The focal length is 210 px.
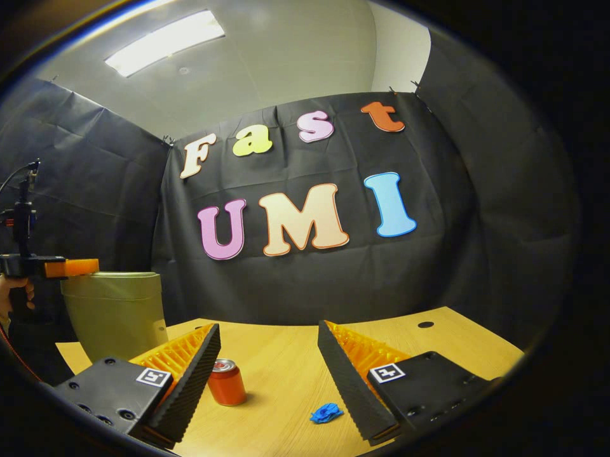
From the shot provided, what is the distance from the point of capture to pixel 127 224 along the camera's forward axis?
2.684 ft

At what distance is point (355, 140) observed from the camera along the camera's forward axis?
85.9cm

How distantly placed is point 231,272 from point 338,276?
464 millimetres

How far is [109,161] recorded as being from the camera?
670 mm

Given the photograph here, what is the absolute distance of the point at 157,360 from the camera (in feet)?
0.21

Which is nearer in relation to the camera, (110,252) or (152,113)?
(110,252)

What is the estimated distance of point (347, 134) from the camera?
34.35 inches

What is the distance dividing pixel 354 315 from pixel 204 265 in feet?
2.38

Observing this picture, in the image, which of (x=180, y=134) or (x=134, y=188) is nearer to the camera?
(x=134, y=188)

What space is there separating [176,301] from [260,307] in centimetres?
53.1

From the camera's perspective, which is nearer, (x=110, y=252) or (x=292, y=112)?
(x=110, y=252)

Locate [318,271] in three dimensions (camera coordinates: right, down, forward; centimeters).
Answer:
(5.6, 18.4, 78.2)

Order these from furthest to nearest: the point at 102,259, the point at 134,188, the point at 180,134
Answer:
the point at 180,134, the point at 134,188, the point at 102,259

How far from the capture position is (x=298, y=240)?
821 millimetres

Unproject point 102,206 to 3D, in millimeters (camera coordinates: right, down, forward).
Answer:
(-959, -162, 652)

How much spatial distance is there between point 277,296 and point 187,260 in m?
0.54

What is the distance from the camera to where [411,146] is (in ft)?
2.61

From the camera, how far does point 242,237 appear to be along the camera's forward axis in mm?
887

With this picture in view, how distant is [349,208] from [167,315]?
1.16 m

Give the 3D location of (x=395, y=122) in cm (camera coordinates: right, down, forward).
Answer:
(47.6, -59.2, 83.4)

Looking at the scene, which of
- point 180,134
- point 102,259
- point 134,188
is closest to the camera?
point 102,259

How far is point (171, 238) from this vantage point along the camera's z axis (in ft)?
3.25

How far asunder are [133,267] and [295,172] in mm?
996
